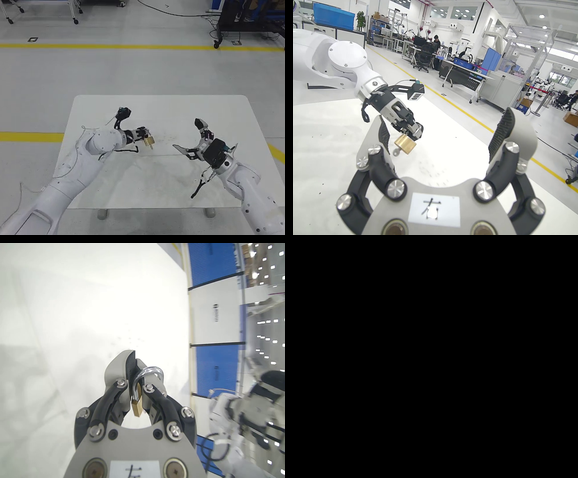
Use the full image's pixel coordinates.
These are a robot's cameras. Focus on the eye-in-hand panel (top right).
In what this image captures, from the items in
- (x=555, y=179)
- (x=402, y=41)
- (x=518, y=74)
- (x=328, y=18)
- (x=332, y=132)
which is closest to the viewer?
(x=332, y=132)

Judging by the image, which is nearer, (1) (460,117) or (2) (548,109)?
(1) (460,117)

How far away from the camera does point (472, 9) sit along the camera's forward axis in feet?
16.994

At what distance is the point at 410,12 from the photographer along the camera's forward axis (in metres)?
5.642

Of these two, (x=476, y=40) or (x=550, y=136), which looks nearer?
(x=550, y=136)

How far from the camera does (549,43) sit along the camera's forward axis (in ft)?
7.355

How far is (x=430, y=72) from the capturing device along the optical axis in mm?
4881

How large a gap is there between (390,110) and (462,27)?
286.24 inches

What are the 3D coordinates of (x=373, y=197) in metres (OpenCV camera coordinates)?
(-0.137, 0.178, 0.266)

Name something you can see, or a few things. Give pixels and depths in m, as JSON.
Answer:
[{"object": "small silver key", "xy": [396, 153], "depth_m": 0.373}, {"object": "padlock", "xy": [405, 143], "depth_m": 0.288}]

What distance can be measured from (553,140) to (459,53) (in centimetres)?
369.1

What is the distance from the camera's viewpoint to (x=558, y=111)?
4573 millimetres

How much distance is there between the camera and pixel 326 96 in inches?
72.09

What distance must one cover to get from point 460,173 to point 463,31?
7.228 meters

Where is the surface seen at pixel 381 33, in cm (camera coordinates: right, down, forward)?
(-258.3, -405.8, 531.3)

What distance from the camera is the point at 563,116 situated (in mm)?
4158

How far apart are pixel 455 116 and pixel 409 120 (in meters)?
1.946

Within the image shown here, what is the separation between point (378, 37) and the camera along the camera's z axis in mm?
5446
